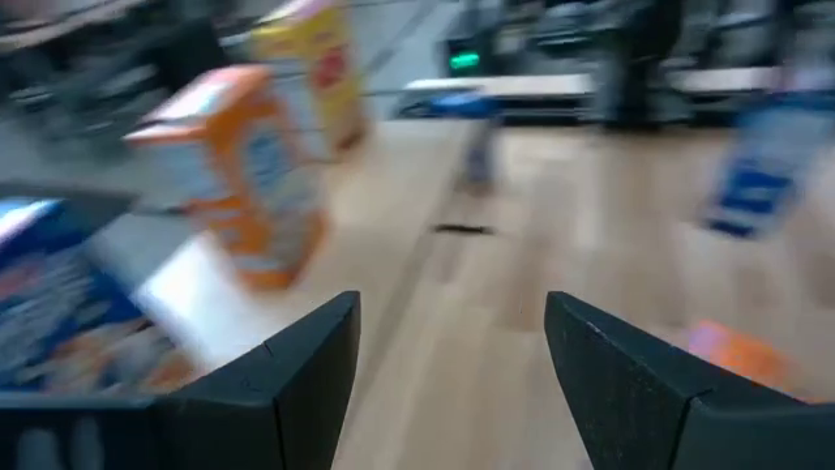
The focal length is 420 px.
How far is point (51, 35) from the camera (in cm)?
245.9
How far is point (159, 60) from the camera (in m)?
2.811
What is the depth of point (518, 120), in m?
0.666
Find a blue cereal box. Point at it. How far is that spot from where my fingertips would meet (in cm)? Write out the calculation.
Where the fingertips would meet: at (459, 312), depth ≈ 11.0 cm
Blue cereal box: at (787, 128), depth ≈ 29.0 cm
Ahead = object depth - fingertip depth = 29.0 - 11.0 = 18.0 cm
Right of the fingertips ≈ 24.5 cm
Down from the fingertips ≈ -9.5 cm
Straight-line distance = sqrt(ahead^2 + right^2 + down^2) = sqrt(18.0^2 + 24.5^2 + (-9.5)^2) = 31.9 cm
